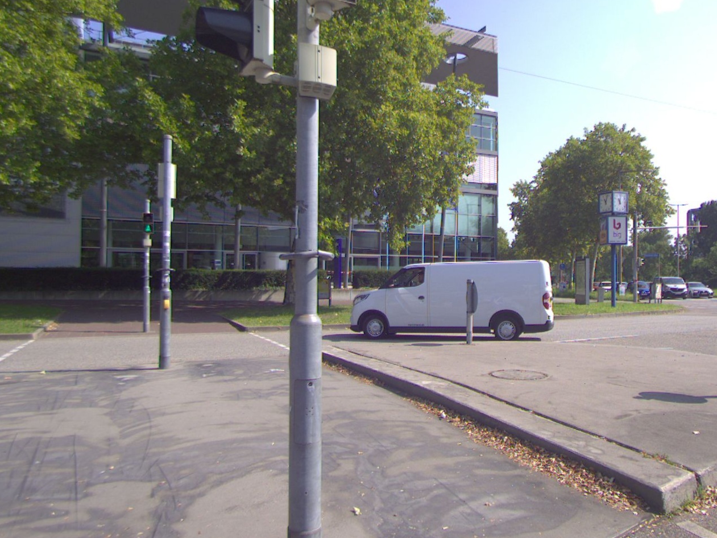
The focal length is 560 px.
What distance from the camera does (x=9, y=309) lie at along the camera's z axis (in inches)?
772

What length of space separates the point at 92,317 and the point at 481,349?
14.0 meters

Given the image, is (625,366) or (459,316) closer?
(625,366)

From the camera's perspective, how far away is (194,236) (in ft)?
161

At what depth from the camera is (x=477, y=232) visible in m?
52.3

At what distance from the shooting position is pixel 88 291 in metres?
28.4

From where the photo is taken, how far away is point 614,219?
25.4 meters

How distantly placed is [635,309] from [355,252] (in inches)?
1088

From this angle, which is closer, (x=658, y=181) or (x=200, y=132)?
(x=200, y=132)

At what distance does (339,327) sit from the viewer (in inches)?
647

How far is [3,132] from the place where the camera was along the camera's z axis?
17014mm

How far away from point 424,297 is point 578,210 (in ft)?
131

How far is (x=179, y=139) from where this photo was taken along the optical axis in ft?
60.1

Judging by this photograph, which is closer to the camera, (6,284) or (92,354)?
(92,354)

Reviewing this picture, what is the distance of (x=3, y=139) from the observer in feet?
58.6

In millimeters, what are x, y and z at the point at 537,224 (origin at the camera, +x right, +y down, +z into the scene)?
(17619, -4185, 53459)

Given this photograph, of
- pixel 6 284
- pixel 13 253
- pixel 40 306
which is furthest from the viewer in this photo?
pixel 13 253

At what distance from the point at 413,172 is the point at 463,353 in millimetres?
12986

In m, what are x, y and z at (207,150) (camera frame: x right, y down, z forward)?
(-5.09, -3.88, 19.60)

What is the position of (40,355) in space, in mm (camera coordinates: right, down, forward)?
(-5608, 1475, 10565)

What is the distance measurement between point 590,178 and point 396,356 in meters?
45.6

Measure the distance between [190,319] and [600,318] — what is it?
44.1 ft

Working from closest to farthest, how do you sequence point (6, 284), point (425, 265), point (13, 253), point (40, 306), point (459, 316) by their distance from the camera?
point (459, 316) < point (425, 265) < point (40, 306) < point (6, 284) < point (13, 253)
